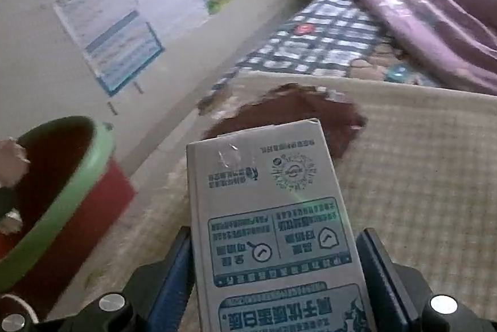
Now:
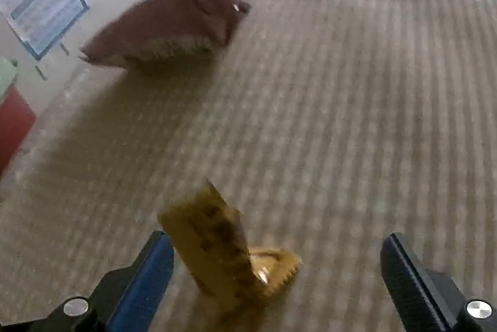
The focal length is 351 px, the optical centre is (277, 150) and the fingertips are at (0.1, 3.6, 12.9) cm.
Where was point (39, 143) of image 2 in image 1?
[144, 222]
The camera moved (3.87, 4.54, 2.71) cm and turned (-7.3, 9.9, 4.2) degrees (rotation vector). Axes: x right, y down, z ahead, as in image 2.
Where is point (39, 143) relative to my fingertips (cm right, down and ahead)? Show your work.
Match in image 1: (144, 222)
Lens distortion: too large to triangulate
Estimated depth: about 25.4 cm
Right of the camera: about -20.7 cm
Down from the camera: about -0.6 cm
From the fingertips = (right, down, depth) - fingertips = (-20.7, -0.6, 25.4) - (0.1, 3.6, 12.9) = (-20.8, -4.2, 12.5) cm
Is that point where the fingertips would close? no
